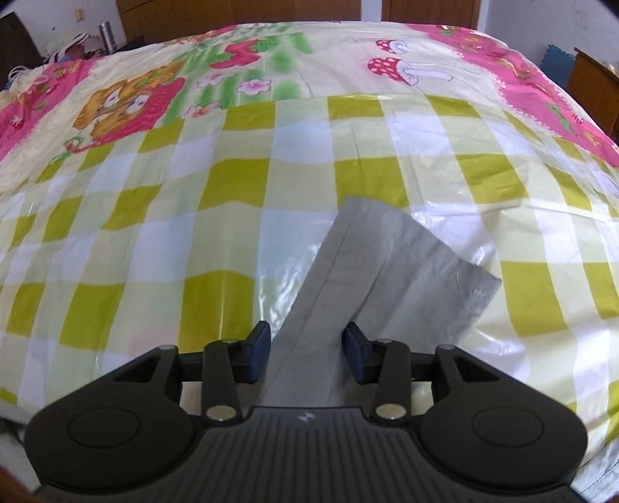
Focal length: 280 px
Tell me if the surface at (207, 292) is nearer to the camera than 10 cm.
no
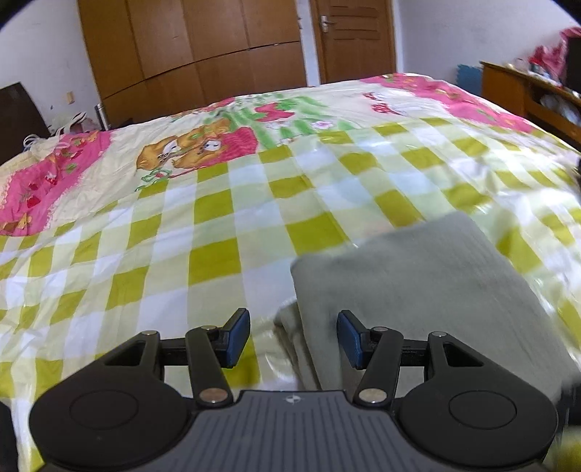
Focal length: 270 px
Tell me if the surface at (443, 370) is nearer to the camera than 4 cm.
no
